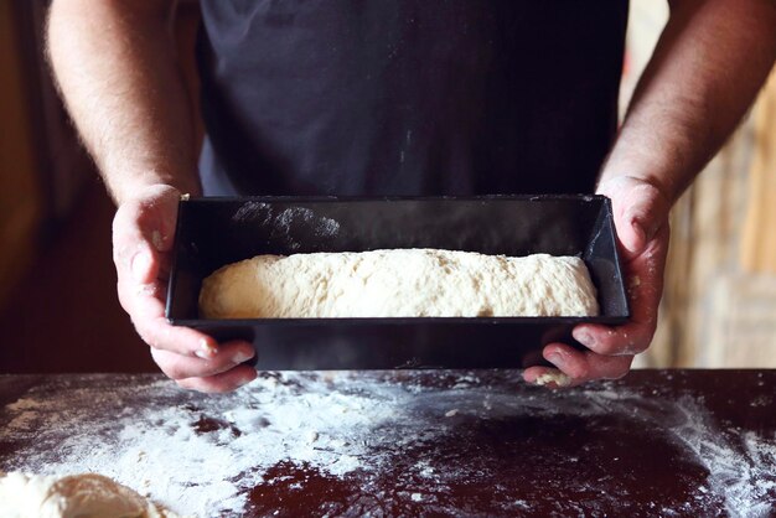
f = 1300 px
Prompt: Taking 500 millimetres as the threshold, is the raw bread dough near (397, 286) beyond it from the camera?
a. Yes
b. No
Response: a

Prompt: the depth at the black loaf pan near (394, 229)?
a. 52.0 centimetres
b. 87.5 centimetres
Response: b

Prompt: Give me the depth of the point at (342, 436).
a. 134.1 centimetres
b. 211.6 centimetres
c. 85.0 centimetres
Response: c

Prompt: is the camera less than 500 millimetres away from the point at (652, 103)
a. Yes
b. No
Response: b

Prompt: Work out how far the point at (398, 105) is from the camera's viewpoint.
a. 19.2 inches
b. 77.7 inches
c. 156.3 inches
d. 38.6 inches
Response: d

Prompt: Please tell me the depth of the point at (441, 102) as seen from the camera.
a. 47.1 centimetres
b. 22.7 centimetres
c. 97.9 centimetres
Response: c

